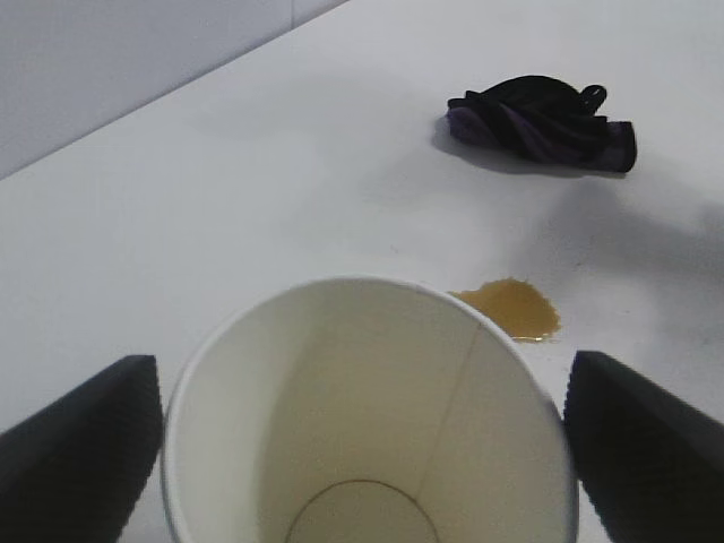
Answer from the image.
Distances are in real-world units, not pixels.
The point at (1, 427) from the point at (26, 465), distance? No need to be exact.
Around 23cm.

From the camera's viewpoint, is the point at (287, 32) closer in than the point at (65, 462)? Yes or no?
No.

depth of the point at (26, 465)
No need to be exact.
Around 8cm.

